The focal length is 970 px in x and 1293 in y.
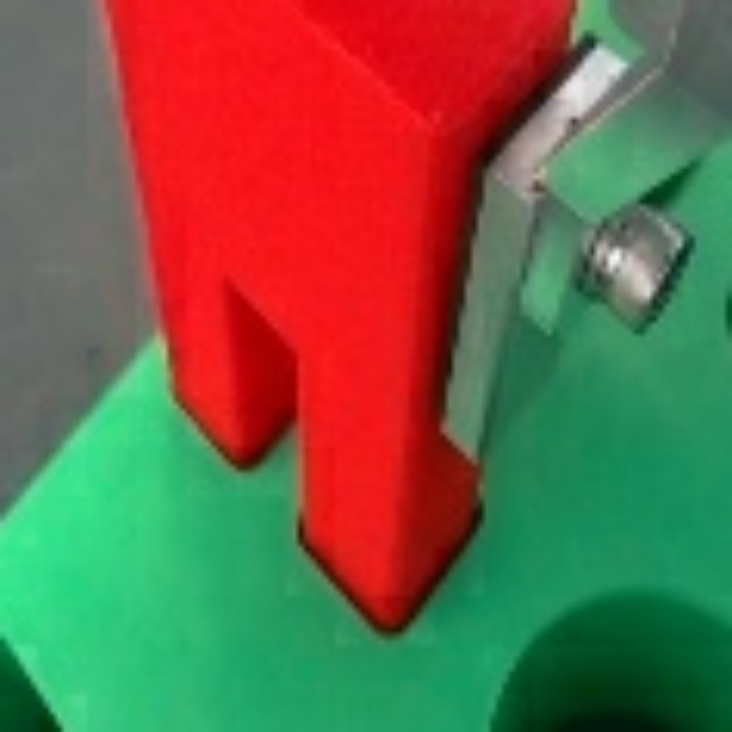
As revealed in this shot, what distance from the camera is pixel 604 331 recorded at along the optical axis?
193mm

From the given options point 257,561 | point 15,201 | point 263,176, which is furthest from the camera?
point 15,201

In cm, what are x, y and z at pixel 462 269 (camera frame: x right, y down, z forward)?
(1.1, -0.9, 12.0)

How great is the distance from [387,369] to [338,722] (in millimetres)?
59

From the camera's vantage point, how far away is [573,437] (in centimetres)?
18.5

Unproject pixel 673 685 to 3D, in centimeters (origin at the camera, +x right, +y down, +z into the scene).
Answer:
(5.8, 4.6, 18.9)

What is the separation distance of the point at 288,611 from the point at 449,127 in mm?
95

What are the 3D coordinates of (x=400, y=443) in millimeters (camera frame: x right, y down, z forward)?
(5, 8, 141)

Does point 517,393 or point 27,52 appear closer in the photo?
point 517,393

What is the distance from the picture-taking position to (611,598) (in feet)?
0.568

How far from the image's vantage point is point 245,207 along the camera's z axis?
0.452 feet

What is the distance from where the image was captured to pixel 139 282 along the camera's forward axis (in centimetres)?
27.8

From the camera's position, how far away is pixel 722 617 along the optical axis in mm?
168

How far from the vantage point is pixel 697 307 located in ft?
0.632

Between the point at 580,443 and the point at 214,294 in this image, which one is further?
the point at 580,443

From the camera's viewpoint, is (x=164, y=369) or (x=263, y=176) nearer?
(x=263, y=176)

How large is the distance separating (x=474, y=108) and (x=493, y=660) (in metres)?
0.089

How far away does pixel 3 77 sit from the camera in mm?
322

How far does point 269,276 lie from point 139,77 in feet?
0.096

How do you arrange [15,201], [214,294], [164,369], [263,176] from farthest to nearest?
[15,201] → [164,369] → [214,294] → [263,176]

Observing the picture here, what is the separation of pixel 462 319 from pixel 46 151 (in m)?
0.218

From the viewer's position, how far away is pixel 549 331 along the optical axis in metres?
0.125

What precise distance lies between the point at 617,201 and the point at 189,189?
0.069 metres
